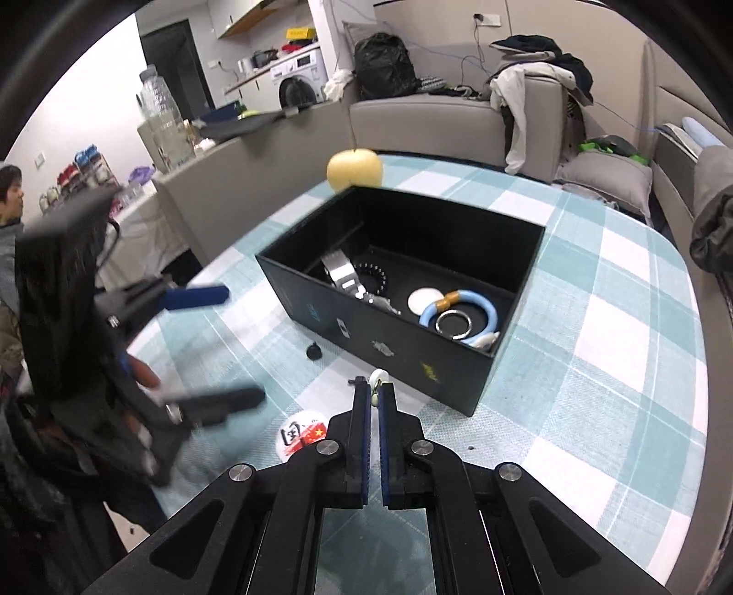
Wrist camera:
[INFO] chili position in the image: not visible
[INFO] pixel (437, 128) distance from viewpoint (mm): 1129
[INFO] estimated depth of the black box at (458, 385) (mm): 142
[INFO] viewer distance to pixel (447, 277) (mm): 243
